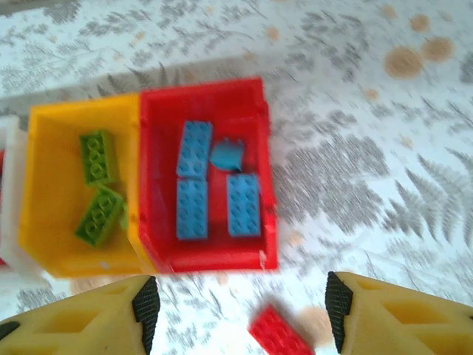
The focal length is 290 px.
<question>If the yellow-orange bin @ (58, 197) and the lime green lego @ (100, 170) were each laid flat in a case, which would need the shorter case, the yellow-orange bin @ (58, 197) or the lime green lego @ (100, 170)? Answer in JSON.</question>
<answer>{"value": "the lime green lego"}</answer>
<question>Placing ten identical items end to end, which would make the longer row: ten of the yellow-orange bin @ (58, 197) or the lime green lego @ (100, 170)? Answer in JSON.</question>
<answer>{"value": "the yellow-orange bin"}</answer>
